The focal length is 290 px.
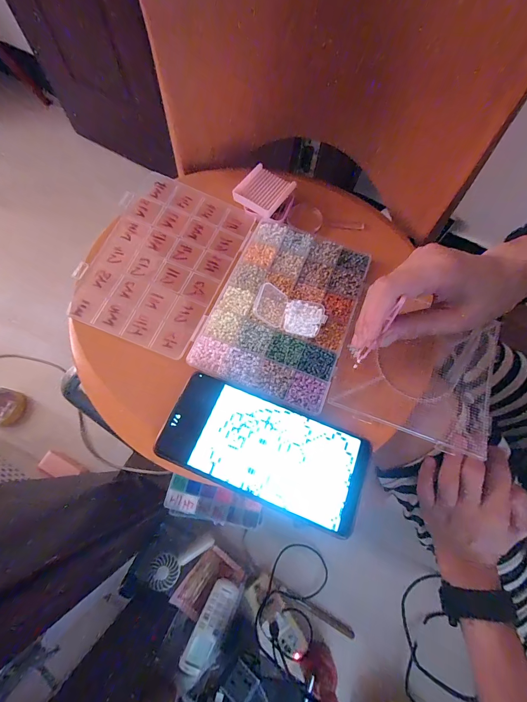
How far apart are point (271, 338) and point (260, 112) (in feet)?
0.899

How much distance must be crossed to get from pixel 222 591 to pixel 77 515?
0.281 m

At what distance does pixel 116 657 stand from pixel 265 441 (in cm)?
48.9

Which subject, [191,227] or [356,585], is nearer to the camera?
[191,227]

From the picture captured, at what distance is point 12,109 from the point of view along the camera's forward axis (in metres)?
0.923

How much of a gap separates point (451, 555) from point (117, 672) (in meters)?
0.504

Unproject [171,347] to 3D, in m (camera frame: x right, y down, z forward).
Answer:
(-0.087, -0.004, 0.274)

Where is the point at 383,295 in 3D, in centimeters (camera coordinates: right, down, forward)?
(8.7, -4.1, 21.0)

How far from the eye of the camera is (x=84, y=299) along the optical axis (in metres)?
0.288

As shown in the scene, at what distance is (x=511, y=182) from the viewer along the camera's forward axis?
0.580 meters

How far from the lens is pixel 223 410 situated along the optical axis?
0.249 meters

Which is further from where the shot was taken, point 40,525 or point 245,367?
point 40,525

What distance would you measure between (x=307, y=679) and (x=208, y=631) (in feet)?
0.611

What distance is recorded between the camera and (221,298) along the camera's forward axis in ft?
0.960

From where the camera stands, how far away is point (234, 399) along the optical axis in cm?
25.3

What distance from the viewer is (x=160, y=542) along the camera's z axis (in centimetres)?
51.8

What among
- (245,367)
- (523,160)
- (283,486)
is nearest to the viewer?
(283,486)

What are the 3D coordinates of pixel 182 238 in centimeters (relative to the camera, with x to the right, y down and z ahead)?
(-8.7, -12.1, 31.2)

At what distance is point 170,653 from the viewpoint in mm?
471

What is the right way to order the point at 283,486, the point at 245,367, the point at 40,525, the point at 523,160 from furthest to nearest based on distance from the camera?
the point at 523,160, the point at 40,525, the point at 245,367, the point at 283,486

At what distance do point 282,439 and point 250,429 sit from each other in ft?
0.091

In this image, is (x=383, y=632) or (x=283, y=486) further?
(x=383, y=632)

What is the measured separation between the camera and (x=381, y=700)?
496 mm
